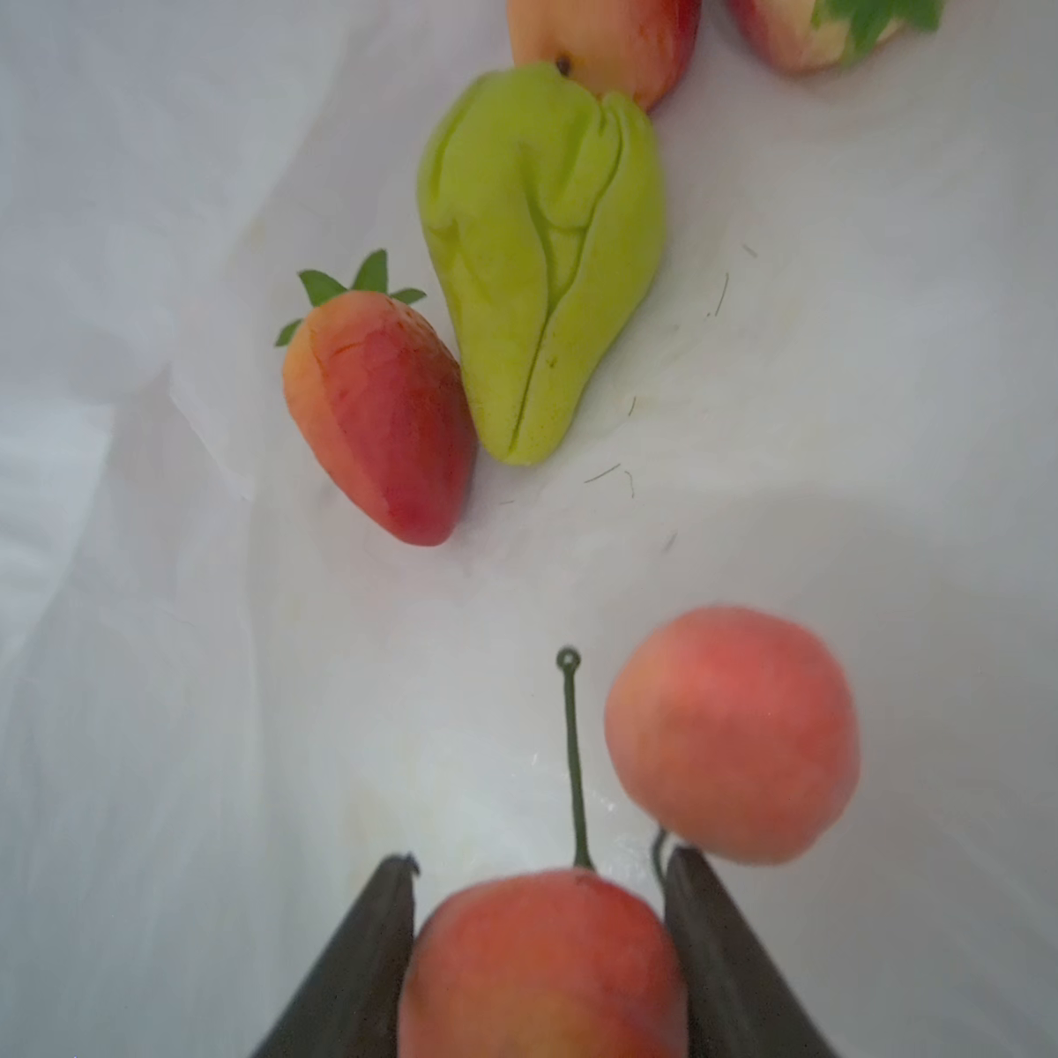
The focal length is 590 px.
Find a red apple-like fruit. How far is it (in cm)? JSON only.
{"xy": [618, 46], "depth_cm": 16.3}
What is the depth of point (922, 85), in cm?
14.5
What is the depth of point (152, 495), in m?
0.310
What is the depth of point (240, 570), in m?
0.249
